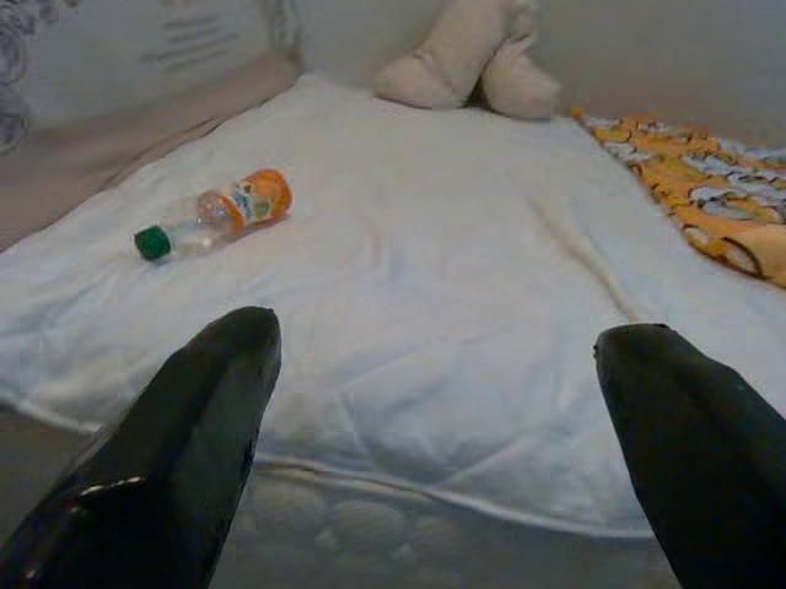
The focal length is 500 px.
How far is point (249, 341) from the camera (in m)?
0.088
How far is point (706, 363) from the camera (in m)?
0.078
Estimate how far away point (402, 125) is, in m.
1.028
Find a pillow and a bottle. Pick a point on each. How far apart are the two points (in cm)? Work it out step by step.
Pillow: pixel (156, 60), depth ≈ 77.8 cm
Bottle: pixel (214, 217), depth ≈ 51.7 cm
Gap across the image ≈ 34.9 cm
Depth gap = 77.8 - 51.7 = 26.1 cm
Straight-line distance = √(gap across the image² + depth gap²) = √(34.9² + 26.1²) = 43.6 cm
